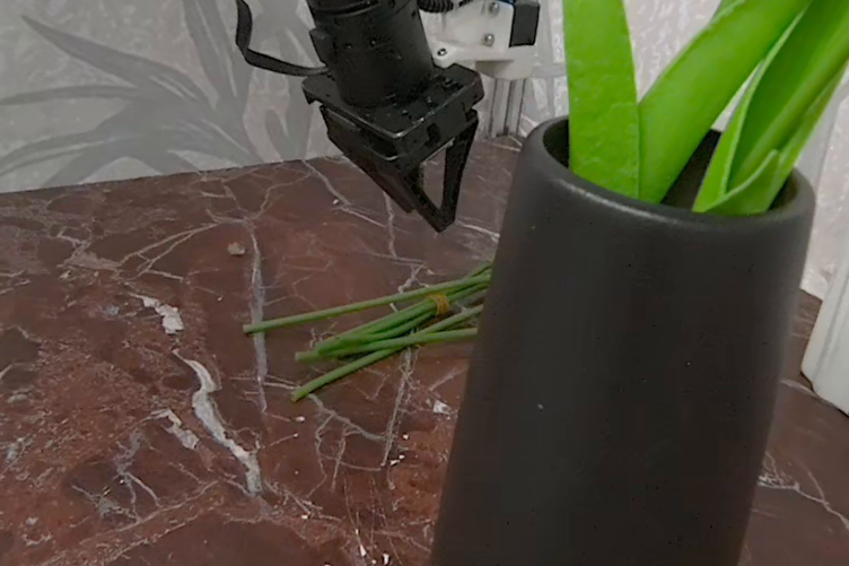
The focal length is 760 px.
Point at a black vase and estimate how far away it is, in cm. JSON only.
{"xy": [640, 303], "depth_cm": 16.4}
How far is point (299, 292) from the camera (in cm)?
53.2
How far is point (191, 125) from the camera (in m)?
0.759
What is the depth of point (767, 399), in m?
0.189
